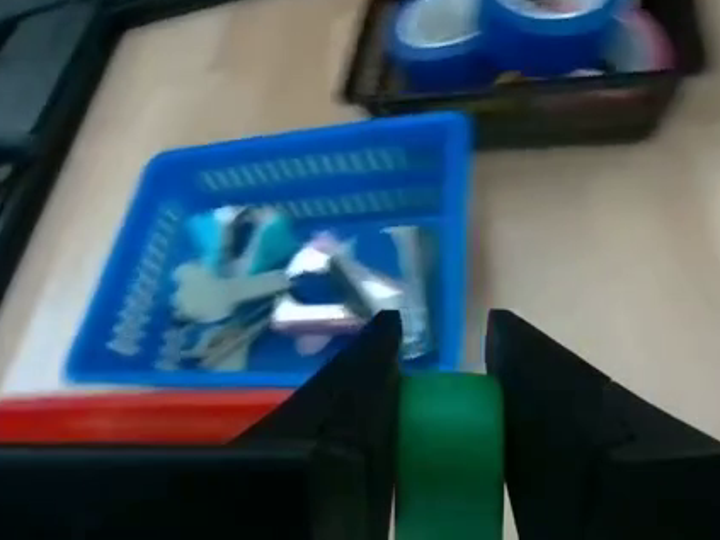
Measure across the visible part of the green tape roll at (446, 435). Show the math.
Real size ≈ 1.6 cm
Edge pixels: (399, 455), (502, 455)
Size in the image = 502 - 399 = 103 px
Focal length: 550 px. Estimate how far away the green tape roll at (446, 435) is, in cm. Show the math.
Distance from the camera = focal length * real size / size in the image = 550 * 1.6 / 103 = 8.5 cm
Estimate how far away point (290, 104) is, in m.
0.348
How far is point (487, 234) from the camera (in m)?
0.256
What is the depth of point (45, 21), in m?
2.514
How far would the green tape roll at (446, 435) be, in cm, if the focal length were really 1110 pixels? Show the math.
Distance from the camera = focal length * real size / size in the image = 1110 * 1.6 / 103 = 17.2 cm
